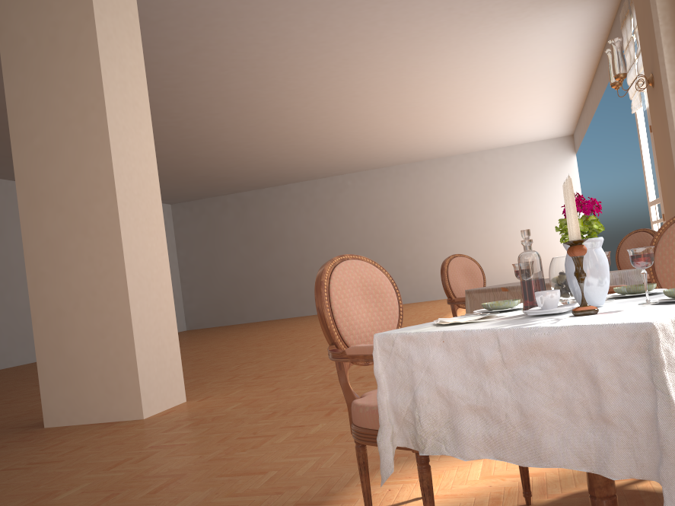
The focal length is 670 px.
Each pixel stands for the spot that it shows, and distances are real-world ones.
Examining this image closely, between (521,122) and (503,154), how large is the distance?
3.08 m

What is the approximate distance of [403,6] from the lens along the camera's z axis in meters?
8.06

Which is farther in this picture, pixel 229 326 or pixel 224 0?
pixel 229 326

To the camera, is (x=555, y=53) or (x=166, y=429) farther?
(x=555, y=53)

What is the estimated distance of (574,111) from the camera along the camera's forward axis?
15209 millimetres

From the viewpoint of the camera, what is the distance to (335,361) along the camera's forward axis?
2.21m

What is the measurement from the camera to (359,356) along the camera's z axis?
2.11m

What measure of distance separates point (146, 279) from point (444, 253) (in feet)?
47.2

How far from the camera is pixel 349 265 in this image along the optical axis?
2.47 metres

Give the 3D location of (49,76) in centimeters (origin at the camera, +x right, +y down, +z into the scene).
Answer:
(-226, -139, 541)

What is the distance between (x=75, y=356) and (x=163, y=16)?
407cm

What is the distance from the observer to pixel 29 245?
5.45 metres

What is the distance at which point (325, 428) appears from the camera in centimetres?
393

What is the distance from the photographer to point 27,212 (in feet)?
17.9

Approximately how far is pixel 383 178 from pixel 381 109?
270 inches

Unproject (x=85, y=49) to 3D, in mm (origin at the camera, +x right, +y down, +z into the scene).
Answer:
(-1953, -1582, 5319)

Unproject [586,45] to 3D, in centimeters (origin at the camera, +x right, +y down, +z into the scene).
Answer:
(388, -323, 1044)

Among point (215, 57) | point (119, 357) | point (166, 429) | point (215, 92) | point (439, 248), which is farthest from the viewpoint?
point (439, 248)

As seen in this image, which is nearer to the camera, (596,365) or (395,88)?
(596,365)

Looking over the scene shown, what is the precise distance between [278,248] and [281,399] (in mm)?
15427

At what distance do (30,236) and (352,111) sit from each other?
815 cm

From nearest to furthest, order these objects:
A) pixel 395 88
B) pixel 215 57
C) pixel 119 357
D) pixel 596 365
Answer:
pixel 596 365
pixel 119 357
pixel 215 57
pixel 395 88

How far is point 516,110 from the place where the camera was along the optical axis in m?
14.4
